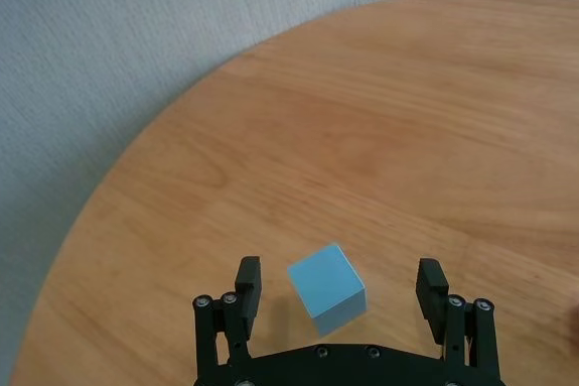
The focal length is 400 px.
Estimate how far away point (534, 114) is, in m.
0.288
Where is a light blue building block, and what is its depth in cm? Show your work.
Position in the image: (331, 290)
Endpoints: (312, 255), (347, 320)
Size in pixels = sqrt((347 - 312)^2 + (320 - 255)^2) = 74 px
Actual size ≈ 3.9 cm
Distance = focal length * actual size / size in pixels = 400 * 3.9 / 74 = 21.1 cm
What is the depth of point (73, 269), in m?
0.261
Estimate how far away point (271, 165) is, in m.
0.296
